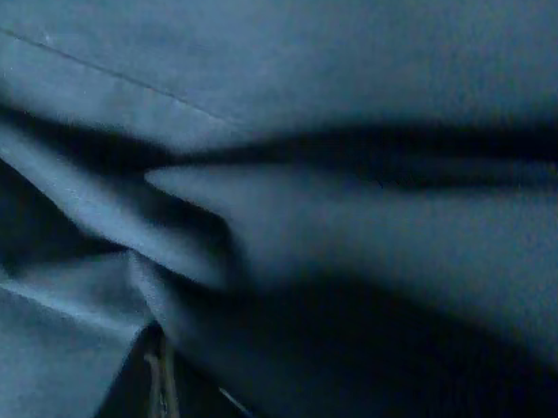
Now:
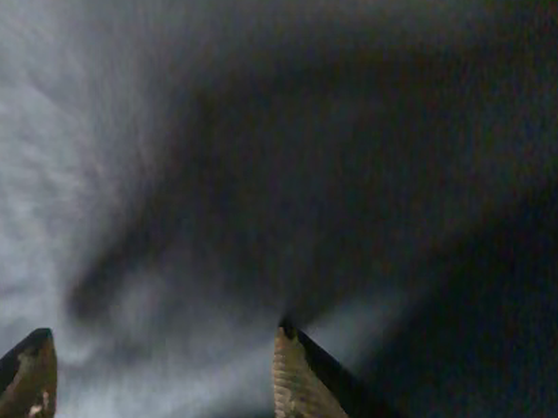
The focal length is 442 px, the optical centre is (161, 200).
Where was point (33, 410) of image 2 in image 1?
on the gripper
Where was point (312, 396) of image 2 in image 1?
on the gripper
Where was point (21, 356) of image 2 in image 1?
on the gripper
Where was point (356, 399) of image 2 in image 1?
on the gripper
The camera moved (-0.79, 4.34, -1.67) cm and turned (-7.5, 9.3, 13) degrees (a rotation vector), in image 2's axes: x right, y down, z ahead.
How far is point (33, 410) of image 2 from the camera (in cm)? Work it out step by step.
In image 1: it moves with the camera, so can't triangulate
Depth by eye ≈ 8.2 cm
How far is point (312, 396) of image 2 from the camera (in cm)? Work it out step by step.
In image 1: it moves with the camera, so can't triangulate
Depth by eye ≈ 6.9 cm
